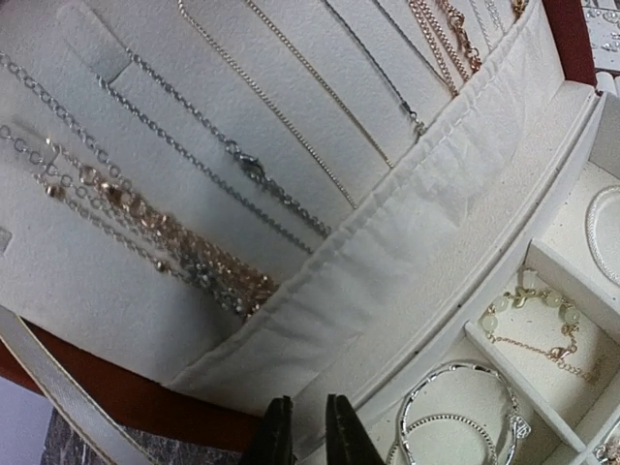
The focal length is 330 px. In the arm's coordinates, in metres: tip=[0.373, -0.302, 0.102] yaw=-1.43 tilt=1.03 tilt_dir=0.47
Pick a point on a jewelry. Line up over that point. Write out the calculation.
Jewelry: pixel (186, 15)
Where the gripper would land: (387, 405)
Offset right in the image ≈ 0.016 m (as if seen from straight overhead; perspective puts the point's pixel left of the landing spot)
Offset up in the image ≈ 0.070 m
Image right, in the arm's axes = (cos(yaw), sin(yaw)) = (cos(-1.43), sin(-1.43)) = (0.140, -0.990)
Image up, in the arm's axes = (-sin(yaw), cos(yaw)) = (0.990, 0.140)
Move = offset right × image right + offset up × image up = 0.016 × (0.140, -0.990) + 0.070 × (0.990, 0.140) = (0.072, -0.006) m
Target = tip + move = (0.373, -0.302) + (0.072, -0.006) = (0.445, -0.308) m
Distance to move = √(0.072² + (-0.006)²) = 0.072 m
Lined up before moving (within 0.02 m)? 0.072 ≥ 0.02, so no
